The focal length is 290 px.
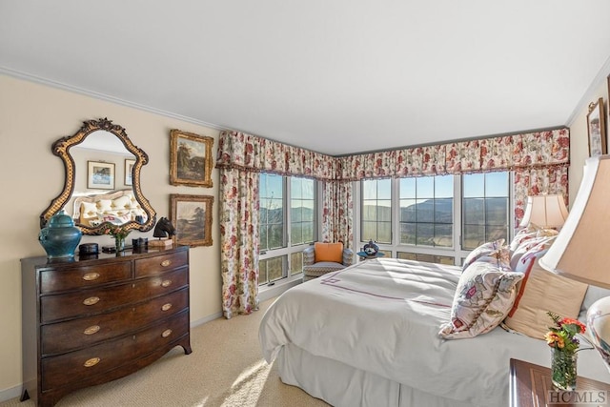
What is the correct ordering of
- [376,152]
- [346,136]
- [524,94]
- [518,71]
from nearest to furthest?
[518,71], [524,94], [346,136], [376,152]

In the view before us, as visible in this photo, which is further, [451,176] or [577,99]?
[451,176]

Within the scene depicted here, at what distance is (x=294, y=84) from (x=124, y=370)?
2.67 metres

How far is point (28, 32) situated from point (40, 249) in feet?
5.28

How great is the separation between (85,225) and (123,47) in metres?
1.60

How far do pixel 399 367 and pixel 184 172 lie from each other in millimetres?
2835

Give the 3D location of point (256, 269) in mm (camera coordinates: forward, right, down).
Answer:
(3975, -666, 910)

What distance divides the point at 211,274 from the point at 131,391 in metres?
1.46

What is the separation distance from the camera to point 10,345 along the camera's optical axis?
7.25 feet

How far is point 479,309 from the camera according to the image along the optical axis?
1.62 m

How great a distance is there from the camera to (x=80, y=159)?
2.53 m

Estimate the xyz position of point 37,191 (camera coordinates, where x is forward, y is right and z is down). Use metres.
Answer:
(2.31, -2.15, -0.10)

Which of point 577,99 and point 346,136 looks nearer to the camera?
point 577,99

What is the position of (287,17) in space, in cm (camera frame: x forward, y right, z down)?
(151, -9, -98)

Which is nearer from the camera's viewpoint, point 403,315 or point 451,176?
point 403,315

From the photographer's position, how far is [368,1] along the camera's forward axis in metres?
1.39

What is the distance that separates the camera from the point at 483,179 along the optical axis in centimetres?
430

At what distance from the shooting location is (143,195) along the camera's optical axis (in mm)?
2947

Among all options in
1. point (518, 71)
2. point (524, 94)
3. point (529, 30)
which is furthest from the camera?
point (524, 94)

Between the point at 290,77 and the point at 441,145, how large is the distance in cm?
311

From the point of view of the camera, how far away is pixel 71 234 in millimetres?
2174

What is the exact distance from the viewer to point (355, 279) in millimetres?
2725

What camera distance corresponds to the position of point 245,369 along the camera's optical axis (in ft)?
8.45
